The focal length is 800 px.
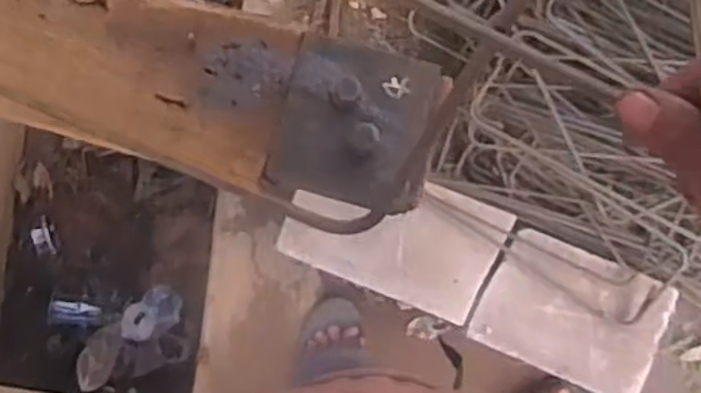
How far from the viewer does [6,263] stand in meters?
1.70

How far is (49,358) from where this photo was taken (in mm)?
1760

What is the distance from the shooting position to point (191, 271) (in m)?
1.77

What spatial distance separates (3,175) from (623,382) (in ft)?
4.09

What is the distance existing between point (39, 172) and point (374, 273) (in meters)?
0.90

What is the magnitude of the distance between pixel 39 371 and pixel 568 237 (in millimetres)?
1162

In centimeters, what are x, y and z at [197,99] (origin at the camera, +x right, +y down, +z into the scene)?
(-9.9, -6.3, 51.1)

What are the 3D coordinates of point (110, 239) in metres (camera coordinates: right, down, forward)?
(-0.546, 0.099, 1.791)

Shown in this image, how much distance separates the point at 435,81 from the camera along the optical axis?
518 millimetres

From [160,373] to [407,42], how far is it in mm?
911

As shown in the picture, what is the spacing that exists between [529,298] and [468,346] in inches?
5.66

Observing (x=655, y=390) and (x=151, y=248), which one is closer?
(x=655, y=390)

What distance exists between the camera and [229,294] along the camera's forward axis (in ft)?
4.45

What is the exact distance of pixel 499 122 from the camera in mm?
1299

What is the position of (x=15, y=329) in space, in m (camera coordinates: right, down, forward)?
(-0.752, 0.303, 1.751)

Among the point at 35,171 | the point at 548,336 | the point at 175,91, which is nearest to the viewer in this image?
the point at 175,91

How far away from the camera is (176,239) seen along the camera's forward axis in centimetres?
178.3

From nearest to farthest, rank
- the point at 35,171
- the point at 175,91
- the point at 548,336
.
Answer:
1. the point at 175,91
2. the point at 548,336
3. the point at 35,171

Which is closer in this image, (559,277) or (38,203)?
(559,277)

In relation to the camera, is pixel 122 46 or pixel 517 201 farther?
pixel 517 201

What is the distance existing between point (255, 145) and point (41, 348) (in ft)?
4.74

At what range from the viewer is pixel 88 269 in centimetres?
179.0

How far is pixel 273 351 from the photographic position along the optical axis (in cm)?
133.8
